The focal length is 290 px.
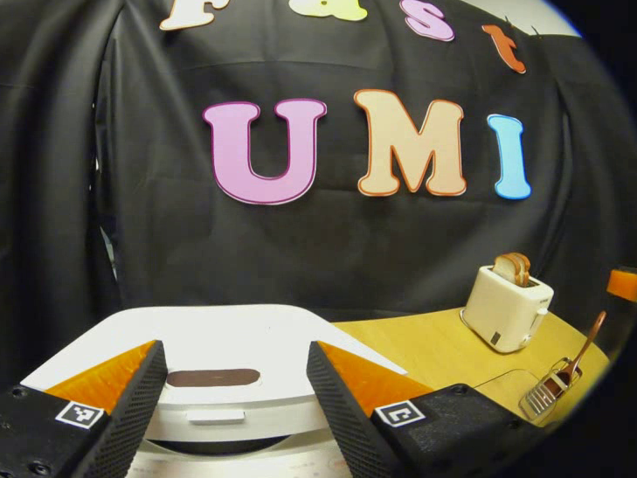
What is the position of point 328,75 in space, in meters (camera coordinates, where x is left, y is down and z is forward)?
(-0.057, -0.445, 0.580)

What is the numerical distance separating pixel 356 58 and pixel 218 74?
360 mm

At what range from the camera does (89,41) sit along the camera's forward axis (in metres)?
0.351

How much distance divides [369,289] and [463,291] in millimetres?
318

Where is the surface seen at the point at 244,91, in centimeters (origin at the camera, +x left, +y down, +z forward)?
(15.8, -41.2, 57.9)

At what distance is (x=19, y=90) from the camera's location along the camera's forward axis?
20.9cm

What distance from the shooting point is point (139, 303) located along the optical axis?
2.044 feet

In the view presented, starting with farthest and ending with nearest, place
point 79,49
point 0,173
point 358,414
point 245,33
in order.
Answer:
1. point 245,33
2. point 79,49
3. point 0,173
4. point 358,414

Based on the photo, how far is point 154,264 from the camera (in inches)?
24.10

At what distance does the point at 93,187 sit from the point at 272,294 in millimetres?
549

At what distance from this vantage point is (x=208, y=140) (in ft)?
1.936

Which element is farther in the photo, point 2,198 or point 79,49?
point 79,49

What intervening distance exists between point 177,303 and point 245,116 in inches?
22.40

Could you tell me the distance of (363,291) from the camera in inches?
29.35

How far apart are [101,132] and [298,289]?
681 millimetres

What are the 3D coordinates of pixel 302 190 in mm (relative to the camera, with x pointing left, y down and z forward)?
(34, -125, 638)

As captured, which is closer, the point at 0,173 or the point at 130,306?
the point at 0,173

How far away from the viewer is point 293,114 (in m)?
0.593

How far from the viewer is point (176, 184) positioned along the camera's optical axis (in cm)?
58.6

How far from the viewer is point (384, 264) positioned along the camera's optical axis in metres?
0.731

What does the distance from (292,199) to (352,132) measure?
0.235m

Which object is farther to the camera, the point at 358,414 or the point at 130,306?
the point at 130,306

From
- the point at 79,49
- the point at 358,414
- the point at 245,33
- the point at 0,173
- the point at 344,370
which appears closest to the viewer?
the point at 358,414
